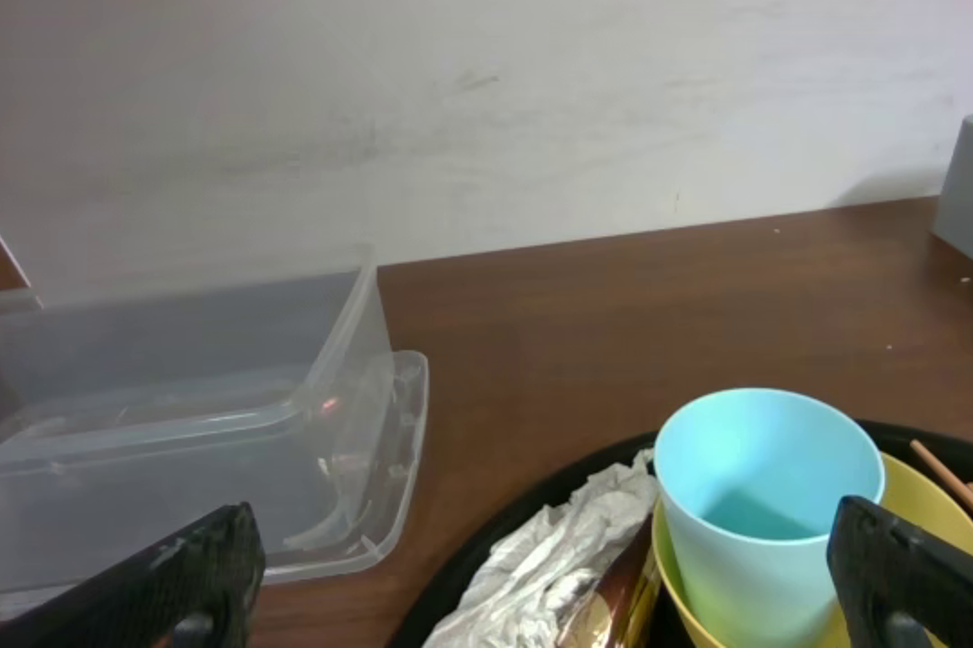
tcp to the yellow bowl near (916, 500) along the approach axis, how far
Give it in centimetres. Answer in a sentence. It's 11.2 cm.
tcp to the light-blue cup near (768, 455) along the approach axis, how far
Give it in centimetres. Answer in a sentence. It's 12.6 cm.
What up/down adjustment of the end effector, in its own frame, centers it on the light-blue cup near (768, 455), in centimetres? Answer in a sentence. Shift 8.5 cm down.
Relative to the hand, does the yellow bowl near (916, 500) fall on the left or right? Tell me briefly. Hmm, right.
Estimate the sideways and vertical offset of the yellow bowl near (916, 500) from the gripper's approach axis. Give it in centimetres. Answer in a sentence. Shift 14.9 cm to the right and 9.7 cm down.
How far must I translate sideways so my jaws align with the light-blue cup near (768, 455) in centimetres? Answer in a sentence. I'd say 9.0 cm to the right.
